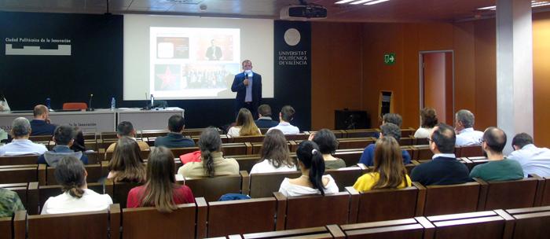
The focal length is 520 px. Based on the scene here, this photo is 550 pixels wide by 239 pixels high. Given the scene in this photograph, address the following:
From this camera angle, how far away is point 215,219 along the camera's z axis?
2812mm

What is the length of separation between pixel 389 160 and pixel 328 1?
17.1 ft

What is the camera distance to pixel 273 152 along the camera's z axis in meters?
4.04

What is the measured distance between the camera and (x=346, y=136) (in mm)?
7082

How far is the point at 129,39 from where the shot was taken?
36.1 feet

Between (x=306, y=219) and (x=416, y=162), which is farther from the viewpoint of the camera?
(x=416, y=162)

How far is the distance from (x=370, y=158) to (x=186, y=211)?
2134mm

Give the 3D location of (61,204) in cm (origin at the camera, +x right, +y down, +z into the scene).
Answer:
(-117, 47, 286)

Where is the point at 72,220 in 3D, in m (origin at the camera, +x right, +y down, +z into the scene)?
(-0.98, 0.49, 2.51)

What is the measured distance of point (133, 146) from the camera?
352cm

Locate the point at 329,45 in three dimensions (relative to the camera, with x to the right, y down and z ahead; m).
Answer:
(1.40, -1.88, 13.33)

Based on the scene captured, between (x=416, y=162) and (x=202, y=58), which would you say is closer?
(x=416, y=162)

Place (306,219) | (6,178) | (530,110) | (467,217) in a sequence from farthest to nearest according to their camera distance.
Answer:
(530,110), (6,178), (306,219), (467,217)

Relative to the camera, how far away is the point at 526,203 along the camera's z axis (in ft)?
11.5

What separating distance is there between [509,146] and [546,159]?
2511 millimetres

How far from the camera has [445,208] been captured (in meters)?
3.29

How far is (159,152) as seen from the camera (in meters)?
2.96

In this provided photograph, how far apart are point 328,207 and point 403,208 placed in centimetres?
51

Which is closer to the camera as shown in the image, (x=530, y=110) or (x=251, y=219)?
(x=251, y=219)

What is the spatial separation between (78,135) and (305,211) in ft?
8.72

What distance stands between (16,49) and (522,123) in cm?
921

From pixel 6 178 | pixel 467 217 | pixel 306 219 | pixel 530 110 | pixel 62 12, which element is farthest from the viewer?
pixel 62 12

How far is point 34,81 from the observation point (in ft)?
34.6
